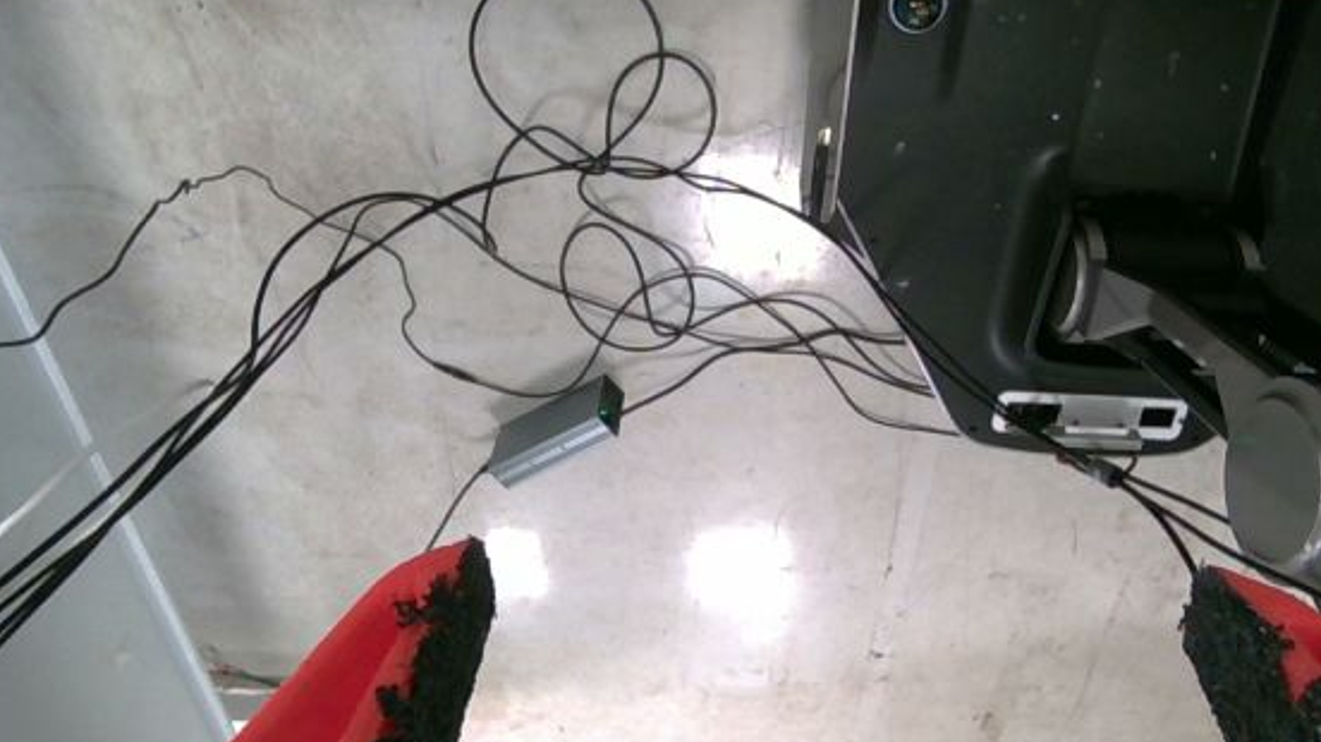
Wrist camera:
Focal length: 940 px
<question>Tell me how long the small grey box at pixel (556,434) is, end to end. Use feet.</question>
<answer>0.8 ft.</answer>
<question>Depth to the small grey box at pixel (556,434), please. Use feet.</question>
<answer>4.4 ft.</answer>
